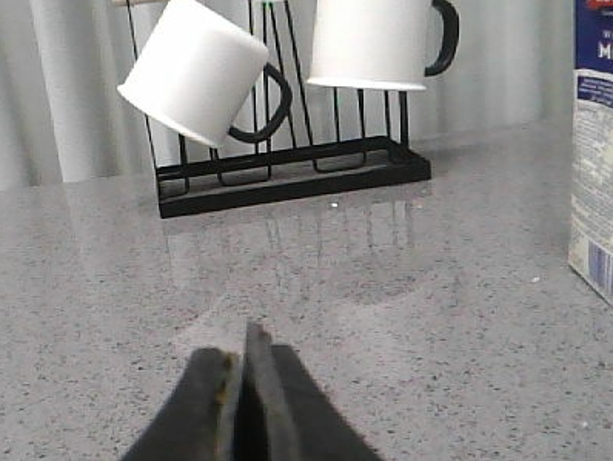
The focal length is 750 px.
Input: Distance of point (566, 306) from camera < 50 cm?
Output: Yes
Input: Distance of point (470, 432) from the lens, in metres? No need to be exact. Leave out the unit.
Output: 0.30
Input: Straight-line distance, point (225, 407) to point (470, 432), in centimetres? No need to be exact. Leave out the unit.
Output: 22
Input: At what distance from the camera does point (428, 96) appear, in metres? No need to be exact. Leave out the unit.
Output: 0.81
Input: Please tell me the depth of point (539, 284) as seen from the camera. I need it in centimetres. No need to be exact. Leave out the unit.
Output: 42
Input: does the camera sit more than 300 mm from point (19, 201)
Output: Yes
